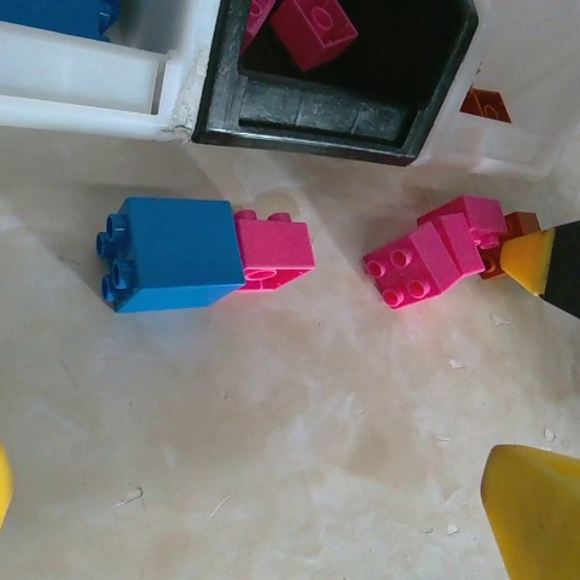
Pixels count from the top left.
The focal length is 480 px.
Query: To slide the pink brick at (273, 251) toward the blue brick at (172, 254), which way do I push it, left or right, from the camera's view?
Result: Left
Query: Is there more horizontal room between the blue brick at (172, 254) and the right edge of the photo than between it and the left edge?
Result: Yes
